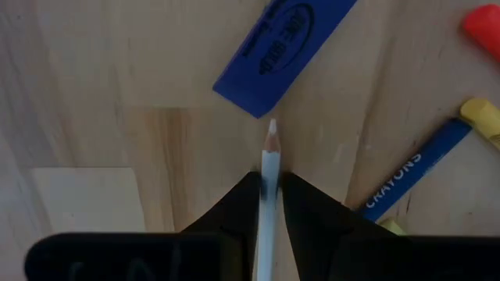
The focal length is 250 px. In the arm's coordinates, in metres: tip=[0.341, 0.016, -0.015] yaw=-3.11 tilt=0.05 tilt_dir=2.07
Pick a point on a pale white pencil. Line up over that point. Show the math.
Pale white pencil: at (269, 168)
Where the gripper would land: (275, 186)
Error right in the image ≈ -0.004 m
Error up in the image ≈ 0.010 m
Image right, in the arm's axes = (cos(yaw), sin(yaw)) = (cos(-3.11), sin(-3.11)) = (-1.000, -0.032)
Image up, in the arm's axes = (-sin(yaw), cos(yaw)) = (0.032, -1.000)
Move = error right * image right + error up * image up = -0.004 * (-1.000, -0.032) + 0.010 * (0.032, -1.000) = (0.004, -0.010) m
Target = tip + move = (0.341, 0.016) + (0.004, -0.010) = (0.345, 0.006) m
Distance to move = sqrt(0.004^2 + (-0.010)^2) = 0.011 m
Lined up already (within 0.02 m)? 0.011 < 0.02, so yes
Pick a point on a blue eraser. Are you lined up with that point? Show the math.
Blue eraser: at (283, 43)
Where the gripper would land: (275, 186)
Error right in the image ≈ -0.001 m
Error up in the image ≈ 0.058 m
Image right, in the arm's axes = (cos(yaw), sin(yaw)) = (cos(-3.11), sin(-3.11)) = (-1.000, -0.032)
Image up, in the arm's axes = (-sin(yaw), cos(yaw)) = (0.032, -1.000)
Move = error right * image right + error up * image up = -0.001 * (-1.000, -0.032) + 0.058 * (0.032, -1.000) = (0.003, -0.058) m
Target = tip + move = (0.341, 0.016) + (0.003, -0.058) = (0.344, -0.042) m
Distance to move = sqrt(0.003^2 + (-0.058)^2) = 0.058 m
Lined up (within 0.02 m)? 0.058 >= 0.02, so no
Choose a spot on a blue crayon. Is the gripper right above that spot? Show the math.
Blue crayon: at (410, 169)
Where the gripper would land: (275, 186)
Error right in the image ≈ 0.054 m
Error up in the image ≈ 0.009 m
Image right, in the arm's axes = (cos(yaw), sin(yaw)) = (cos(-3.11), sin(-3.11)) = (-1.000, -0.032)
Image up, in the arm's axes = (-sin(yaw), cos(yaw)) = (0.032, -1.000)
Move = error right * image right + error up * image up = 0.054 * (-1.000, -0.032) + 0.009 * (0.032, -1.000) = (-0.054, -0.011) m
Target = tip + move = (0.341, 0.016) + (-0.054, -0.011) = (0.287, 0.005) m
Distance to move = sqrt((-0.054)^2 + (-0.011)^2) = 0.055 m
Lined up (within 0.02 m)? 0.055 >= 0.02, so no
